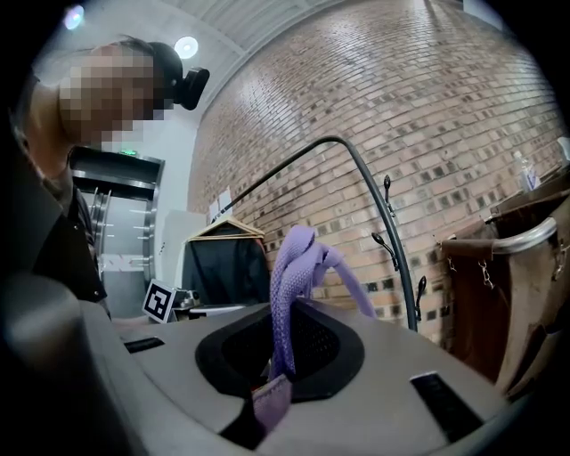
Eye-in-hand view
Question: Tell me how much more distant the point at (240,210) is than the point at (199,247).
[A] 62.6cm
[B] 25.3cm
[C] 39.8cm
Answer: [C]

